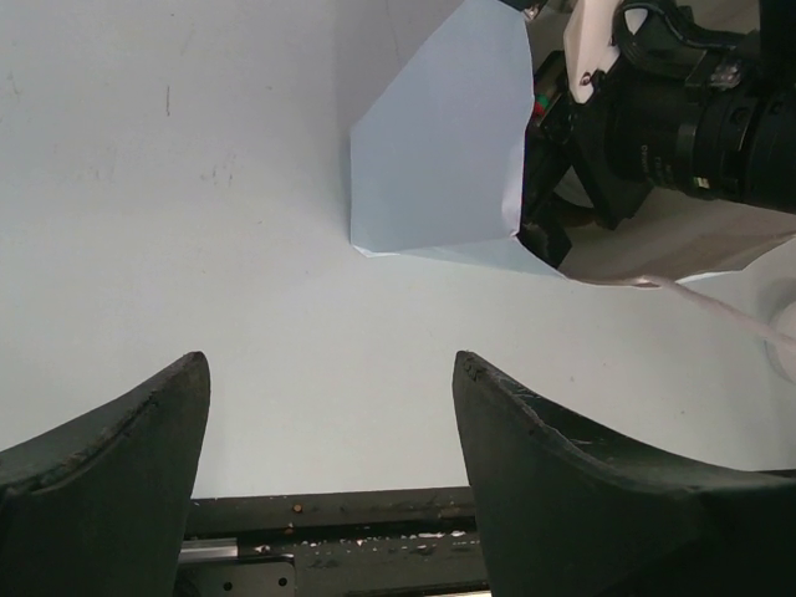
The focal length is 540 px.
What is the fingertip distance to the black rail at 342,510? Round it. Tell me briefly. 0.31 metres away.
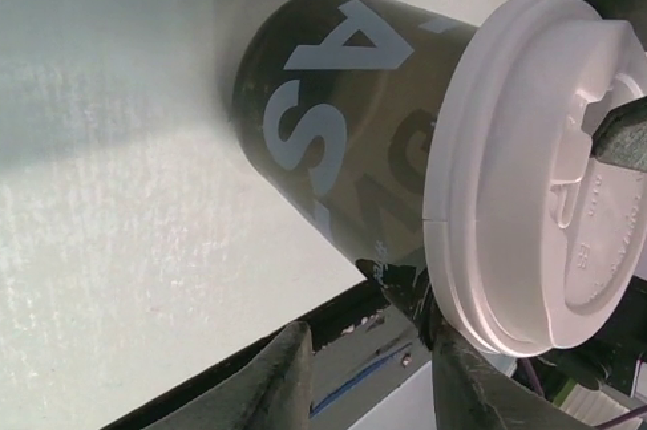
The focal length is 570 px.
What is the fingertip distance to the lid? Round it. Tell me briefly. 0.06 metres away.
